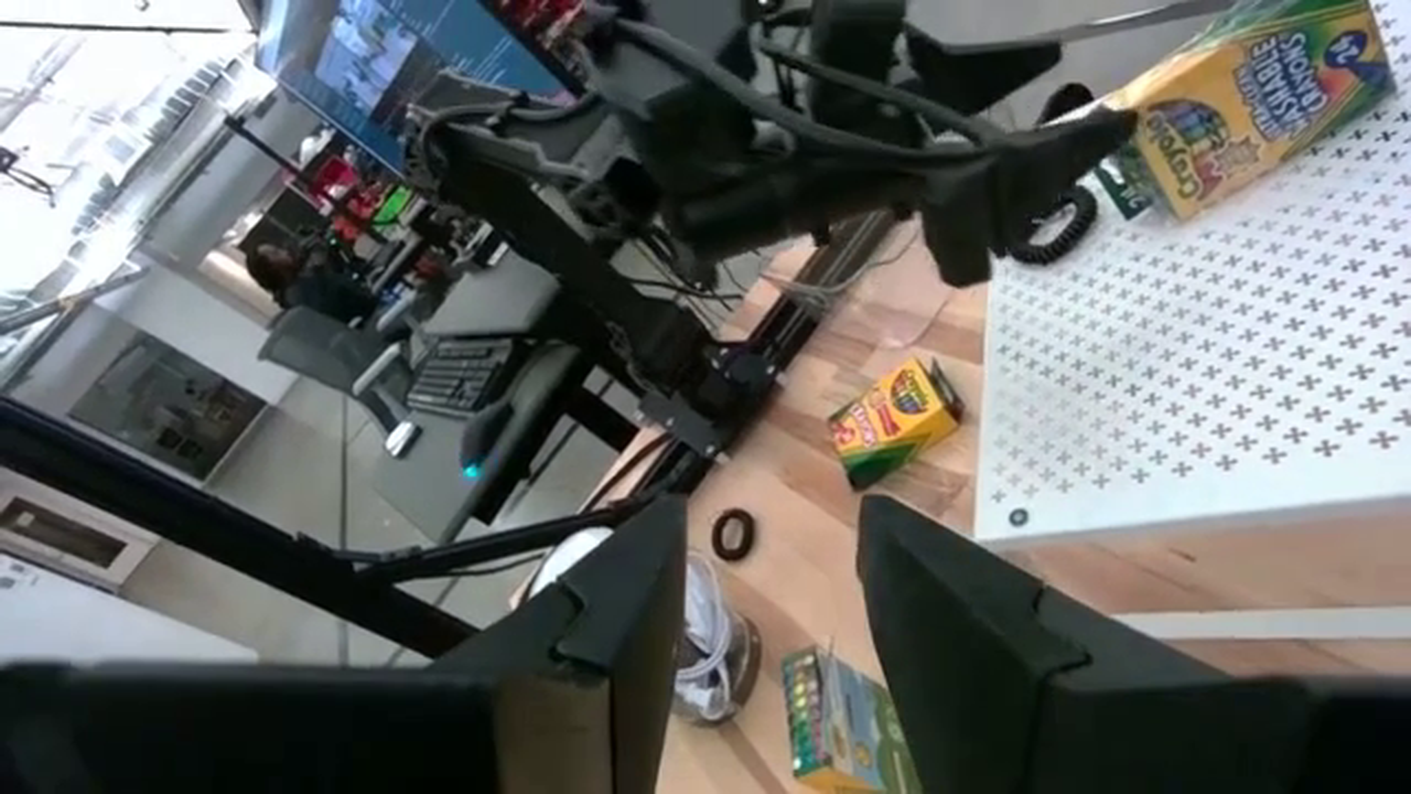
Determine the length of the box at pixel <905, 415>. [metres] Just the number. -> 0.109
